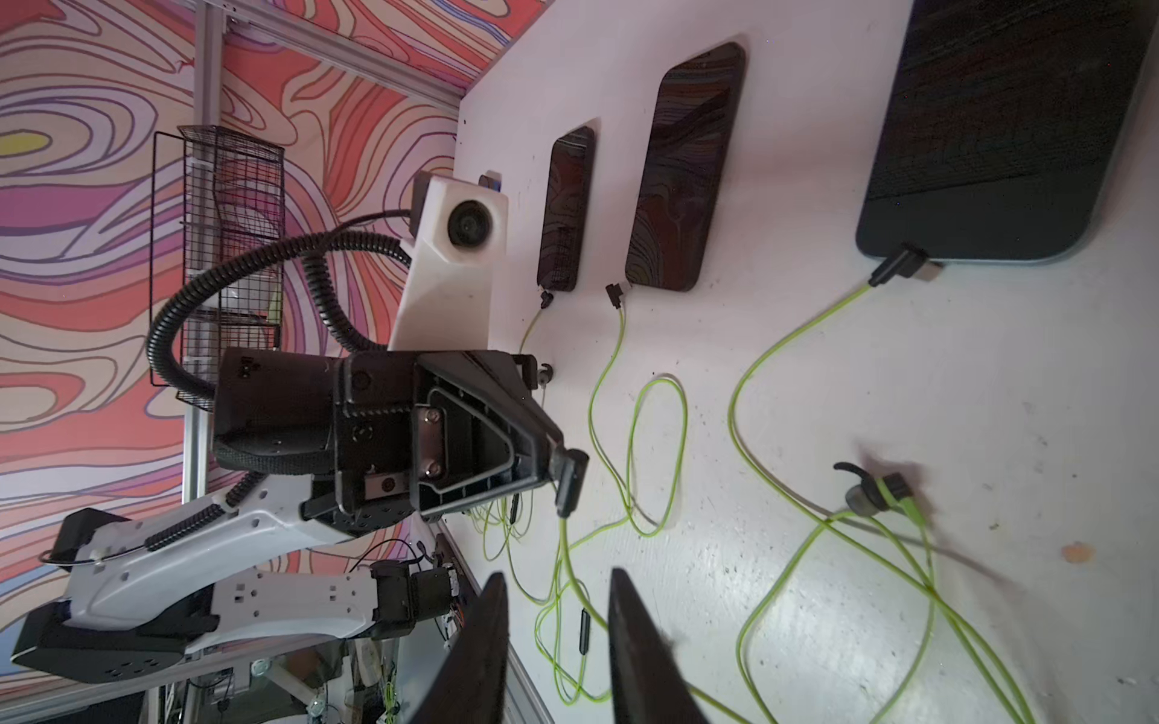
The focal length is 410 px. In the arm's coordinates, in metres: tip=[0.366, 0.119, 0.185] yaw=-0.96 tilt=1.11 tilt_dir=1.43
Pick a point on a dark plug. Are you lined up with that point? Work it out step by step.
Dark plug: pixel (570, 479)
Going straight down, the gripper lands at: (562, 593)
Offset right in the picture ~ -0.018 m
Offset up in the picture ~ 0.023 m
Picture right, in the arm's axes = (cos(yaw), sin(yaw)) = (cos(-0.96), sin(-0.96)) = (0.574, -0.819)
Picture up, in the arm's axes = (-sin(yaw), cos(yaw)) = (0.819, 0.574)
Move = offset right * picture right + offset up * picture up = -0.018 * (0.574, -0.819) + 0.023 * (0.819, 0.574) = (0.009, 0.028) m
New position = tip + move = (0.366, 0.119) + (0.009, 0.028) = (0.375, 0.147) m
Distance to move = sqrt(0.009**2 + 0.028**2) = 0.029 m
Lined up (within 0.02 m)? 0.029 >= 0.02, so no
